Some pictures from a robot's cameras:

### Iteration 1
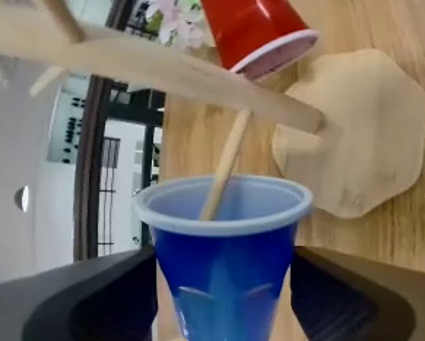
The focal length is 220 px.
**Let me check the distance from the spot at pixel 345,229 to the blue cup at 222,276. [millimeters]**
~162 mm

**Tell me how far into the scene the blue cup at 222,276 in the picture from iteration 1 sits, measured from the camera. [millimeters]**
~68 mm


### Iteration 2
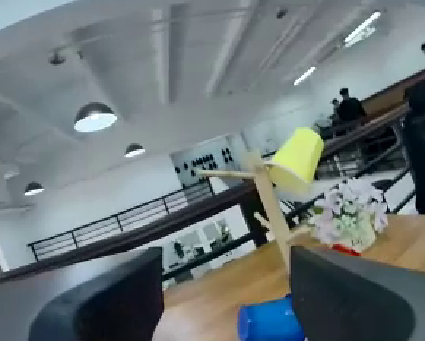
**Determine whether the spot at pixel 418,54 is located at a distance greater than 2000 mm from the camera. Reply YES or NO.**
YES

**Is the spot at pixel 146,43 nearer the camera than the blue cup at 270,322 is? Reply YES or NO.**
NO

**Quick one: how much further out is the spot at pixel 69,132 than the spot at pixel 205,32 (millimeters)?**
~1469 mm

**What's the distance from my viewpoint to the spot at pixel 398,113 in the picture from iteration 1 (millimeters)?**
~134 mm

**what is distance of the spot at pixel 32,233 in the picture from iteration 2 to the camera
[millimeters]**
~5590 mm

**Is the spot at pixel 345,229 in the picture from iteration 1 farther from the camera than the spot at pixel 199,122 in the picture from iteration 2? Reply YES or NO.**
NO

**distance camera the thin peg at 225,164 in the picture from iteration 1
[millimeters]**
~104 mm

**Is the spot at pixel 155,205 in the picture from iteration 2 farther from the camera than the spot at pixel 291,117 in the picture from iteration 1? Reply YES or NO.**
YES

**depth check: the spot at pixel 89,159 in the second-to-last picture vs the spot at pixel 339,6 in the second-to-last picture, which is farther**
the spot at pixel 89,159 in the second-to-last picture

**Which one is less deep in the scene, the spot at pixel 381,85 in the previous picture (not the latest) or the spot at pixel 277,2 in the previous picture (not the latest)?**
the spot at pixel 277,2 in the previous picture (not the latest)

